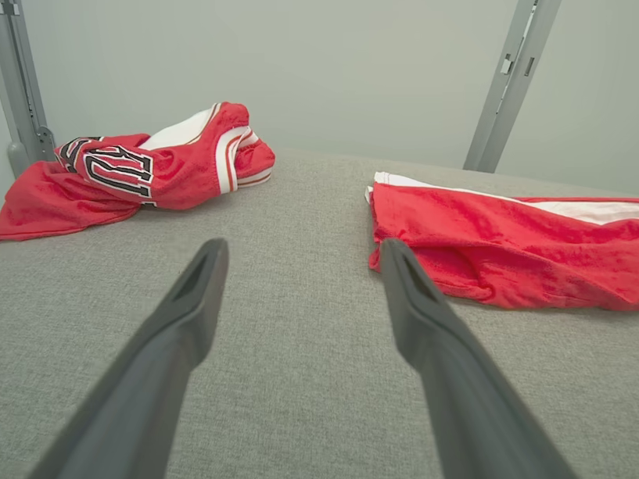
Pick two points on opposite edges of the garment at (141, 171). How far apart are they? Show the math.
Real size ≈ 26.3 cm
Edge pixels: (4, 205), (263, 141)
Apparent size = √((263 − 4)² + (205 − 141)²) = 267 px
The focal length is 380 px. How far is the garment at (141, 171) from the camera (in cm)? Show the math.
Depth = focal length × real size / apparent size = 380 × 26.3 / 267 = 37.4 cm
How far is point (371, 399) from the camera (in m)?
0.227
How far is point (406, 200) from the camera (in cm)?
37.4
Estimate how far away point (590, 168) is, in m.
0.823
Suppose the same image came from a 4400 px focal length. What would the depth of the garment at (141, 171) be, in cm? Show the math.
Depth = focal length × real size / apparent size = 4400 × 26.3 / 267 = 433.4 cm
